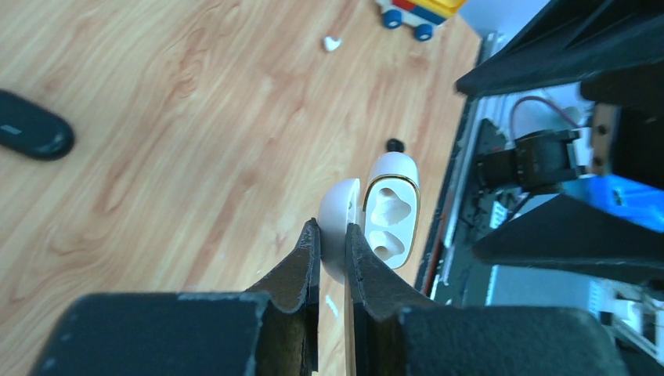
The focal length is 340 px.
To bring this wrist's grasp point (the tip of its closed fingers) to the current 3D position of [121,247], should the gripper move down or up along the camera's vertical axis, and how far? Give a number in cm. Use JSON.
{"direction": "down", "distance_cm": 3.1}

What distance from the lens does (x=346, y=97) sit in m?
0.44

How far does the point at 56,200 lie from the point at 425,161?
16.92 inches

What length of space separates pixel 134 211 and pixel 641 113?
0.36 meters

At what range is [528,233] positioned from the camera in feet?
0.61

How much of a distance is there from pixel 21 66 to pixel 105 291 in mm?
191

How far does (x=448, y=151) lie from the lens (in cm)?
53.6

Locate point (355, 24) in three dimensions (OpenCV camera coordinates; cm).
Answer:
(2.3, -23.0, 46.5)

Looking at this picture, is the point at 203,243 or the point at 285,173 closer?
the point at 203,243

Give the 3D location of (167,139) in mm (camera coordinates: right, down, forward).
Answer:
(-161, -49, 318)

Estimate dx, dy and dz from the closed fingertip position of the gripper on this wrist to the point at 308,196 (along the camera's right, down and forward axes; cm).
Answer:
(-3.3, -1.2, 24.1)

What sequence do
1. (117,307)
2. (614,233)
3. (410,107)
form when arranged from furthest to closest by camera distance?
(410,107)
(614,233)
(117,307)

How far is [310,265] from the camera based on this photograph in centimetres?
9.6

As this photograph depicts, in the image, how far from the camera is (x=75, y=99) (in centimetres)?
28.3

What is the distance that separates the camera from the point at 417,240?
0.47m

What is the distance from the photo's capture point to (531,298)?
60.2 cm

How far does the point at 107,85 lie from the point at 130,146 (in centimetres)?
5.6

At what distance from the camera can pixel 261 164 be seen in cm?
36.6

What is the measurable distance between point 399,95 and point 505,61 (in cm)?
36.5

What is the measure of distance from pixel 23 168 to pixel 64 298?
0.10 meters

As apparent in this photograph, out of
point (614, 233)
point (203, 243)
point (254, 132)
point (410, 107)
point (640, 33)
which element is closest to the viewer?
point (640, 33)

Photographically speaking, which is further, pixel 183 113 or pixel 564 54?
pixel 183 113

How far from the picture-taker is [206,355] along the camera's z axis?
31 millimetres

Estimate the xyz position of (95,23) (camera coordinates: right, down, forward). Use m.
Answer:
(-0.216, -0.150, 0.298)

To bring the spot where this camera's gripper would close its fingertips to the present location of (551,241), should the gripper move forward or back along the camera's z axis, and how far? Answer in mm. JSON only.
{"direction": "forward", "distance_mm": 28}

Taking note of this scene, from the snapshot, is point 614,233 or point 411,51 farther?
point 411,51

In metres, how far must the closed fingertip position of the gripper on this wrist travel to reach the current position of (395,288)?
0.07
